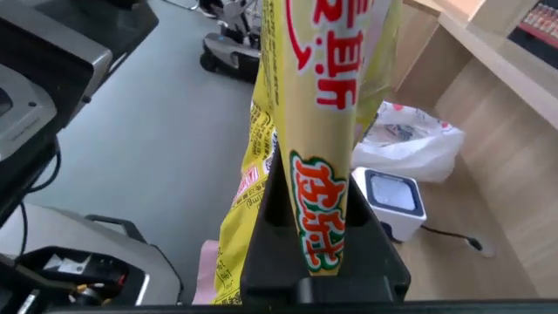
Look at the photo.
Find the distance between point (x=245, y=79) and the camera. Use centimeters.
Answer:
214.0 cm
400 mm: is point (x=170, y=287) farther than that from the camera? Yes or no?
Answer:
Yes
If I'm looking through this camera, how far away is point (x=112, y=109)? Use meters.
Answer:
1.492 m
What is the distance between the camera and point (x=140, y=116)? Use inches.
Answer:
60.2 in
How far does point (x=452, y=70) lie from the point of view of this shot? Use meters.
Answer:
0.875 m
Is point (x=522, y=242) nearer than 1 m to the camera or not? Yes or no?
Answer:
Yes
